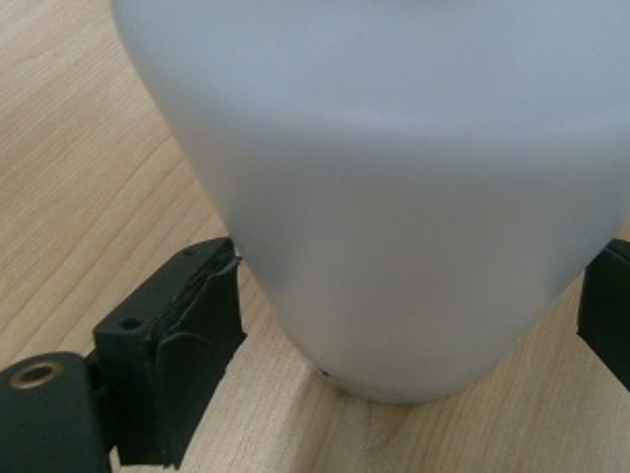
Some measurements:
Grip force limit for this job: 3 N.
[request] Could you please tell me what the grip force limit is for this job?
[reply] 3 N
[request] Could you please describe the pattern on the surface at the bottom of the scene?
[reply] The surface has a light brown wood grain pattern with fine streaks.
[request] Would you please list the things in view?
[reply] In view are a smooth whitish container, two black gripper fingers and a wood-grain surface.
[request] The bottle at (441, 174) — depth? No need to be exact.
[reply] 40 mm
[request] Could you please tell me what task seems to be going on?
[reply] Gripping a pale plastic container
